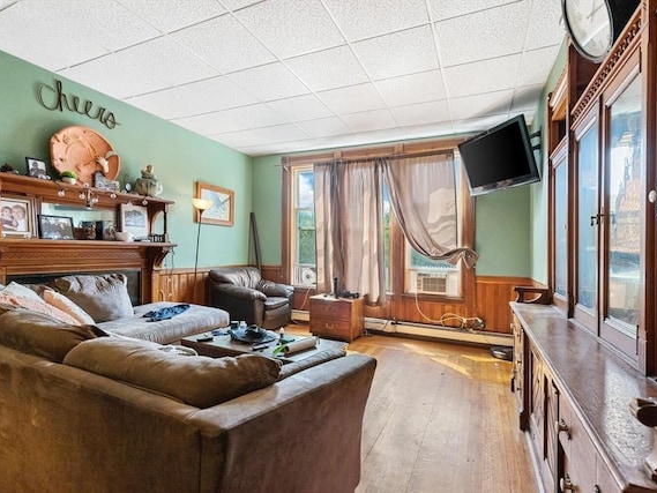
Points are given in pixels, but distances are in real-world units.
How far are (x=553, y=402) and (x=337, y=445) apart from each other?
0.94 m

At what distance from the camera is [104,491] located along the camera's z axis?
99cm

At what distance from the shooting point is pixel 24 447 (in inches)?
47.7

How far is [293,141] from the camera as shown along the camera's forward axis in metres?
4.90

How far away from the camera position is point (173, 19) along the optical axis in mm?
2297

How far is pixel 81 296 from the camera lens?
116 inches

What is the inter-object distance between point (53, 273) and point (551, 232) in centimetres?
415

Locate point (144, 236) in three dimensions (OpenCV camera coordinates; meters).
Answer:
(-2.05, -0.11, 3.87)

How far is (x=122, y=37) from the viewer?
2.51 meters

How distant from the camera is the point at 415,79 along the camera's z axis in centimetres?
305

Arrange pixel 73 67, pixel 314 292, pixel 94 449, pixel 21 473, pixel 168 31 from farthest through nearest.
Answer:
pixel 314 292 > pixel 73 67 > pixel 168 31 > pixel 21 473 > pixel 94 449

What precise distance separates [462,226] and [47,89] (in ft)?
14.9

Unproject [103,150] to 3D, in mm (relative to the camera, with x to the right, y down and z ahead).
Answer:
(-2249, -956, 3459)

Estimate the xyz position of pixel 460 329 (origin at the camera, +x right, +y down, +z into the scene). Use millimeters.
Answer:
(1676, 1061, 4390)

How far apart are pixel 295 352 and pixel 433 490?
109cm

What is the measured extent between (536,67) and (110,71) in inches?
142

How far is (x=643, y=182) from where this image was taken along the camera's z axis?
1.14m

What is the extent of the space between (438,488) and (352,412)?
0.86m

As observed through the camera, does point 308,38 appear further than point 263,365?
Yes

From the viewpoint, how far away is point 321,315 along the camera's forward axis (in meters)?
4.59

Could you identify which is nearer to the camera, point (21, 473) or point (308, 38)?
point (21, 473)

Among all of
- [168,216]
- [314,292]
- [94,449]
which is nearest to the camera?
[94,449]
